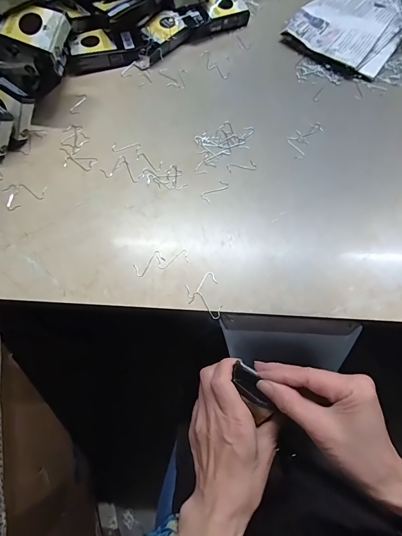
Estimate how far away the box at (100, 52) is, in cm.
45.2
